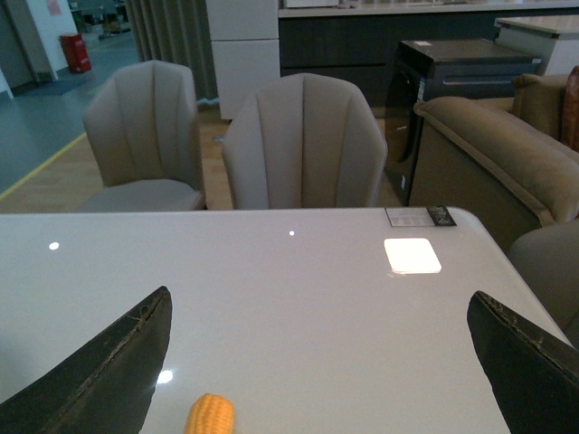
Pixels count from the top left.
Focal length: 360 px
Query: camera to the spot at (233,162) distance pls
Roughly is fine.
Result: That's 99 cm.
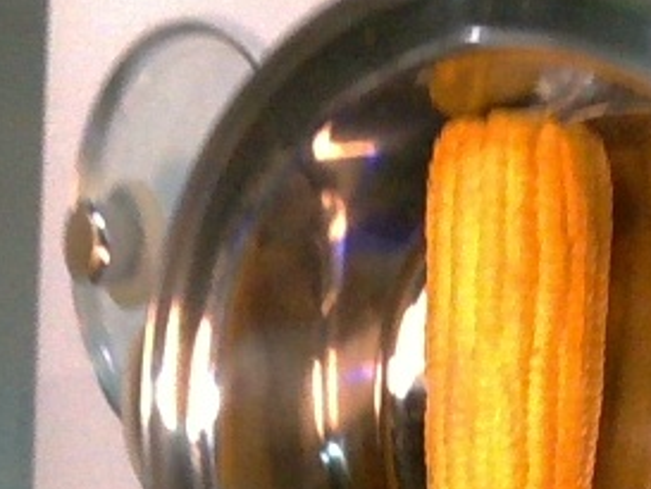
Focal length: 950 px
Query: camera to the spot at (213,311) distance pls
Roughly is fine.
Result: That's 30 cm.
